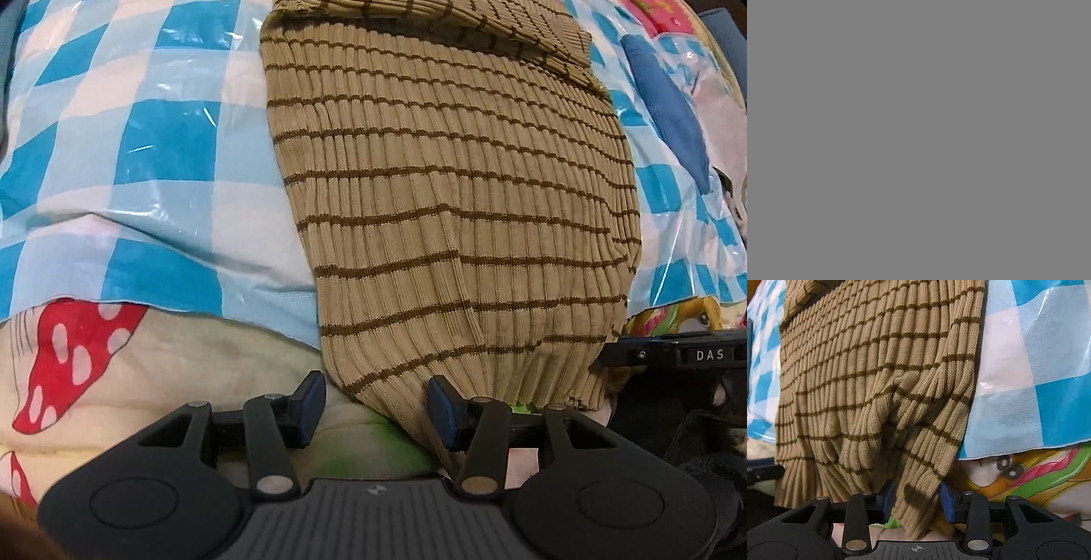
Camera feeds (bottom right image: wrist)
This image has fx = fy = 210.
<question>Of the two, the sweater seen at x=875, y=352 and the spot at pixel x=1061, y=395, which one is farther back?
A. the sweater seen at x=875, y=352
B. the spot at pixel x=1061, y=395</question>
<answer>A</answer>
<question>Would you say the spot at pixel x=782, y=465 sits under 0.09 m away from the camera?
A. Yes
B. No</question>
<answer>B</answer>
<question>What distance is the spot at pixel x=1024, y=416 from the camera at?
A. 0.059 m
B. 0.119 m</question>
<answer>B</answer>
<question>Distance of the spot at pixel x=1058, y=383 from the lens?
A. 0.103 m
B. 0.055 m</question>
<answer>A</answer>
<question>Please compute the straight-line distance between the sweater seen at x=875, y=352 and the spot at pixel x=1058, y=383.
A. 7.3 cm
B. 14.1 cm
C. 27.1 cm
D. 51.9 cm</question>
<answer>B</answer>
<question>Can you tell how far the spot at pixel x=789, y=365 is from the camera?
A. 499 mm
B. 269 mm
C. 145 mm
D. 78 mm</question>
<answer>B</answer>
